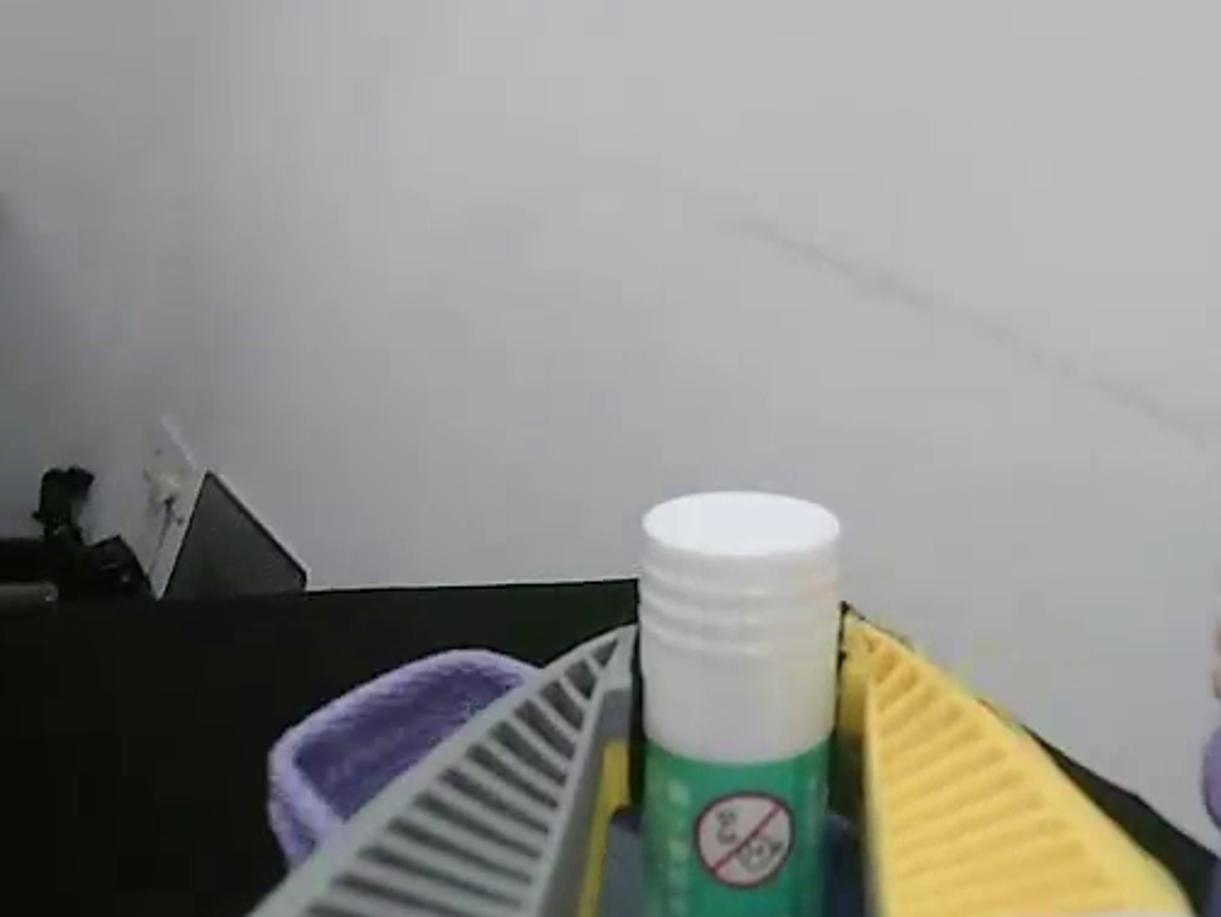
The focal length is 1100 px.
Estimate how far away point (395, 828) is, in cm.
9.2
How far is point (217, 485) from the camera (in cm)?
144.3
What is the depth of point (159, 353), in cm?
161.7
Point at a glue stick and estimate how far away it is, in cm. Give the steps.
Position in the image: (738, 594)
Endpoints: (645, 732), (830, 732)
Size in pixels = 830 − 645 = 185 px
True size ≈ 2.1 cm
Distance = focal length × true size / size in pixels = 1100 × 2.1 / 185 = 12.5 cm
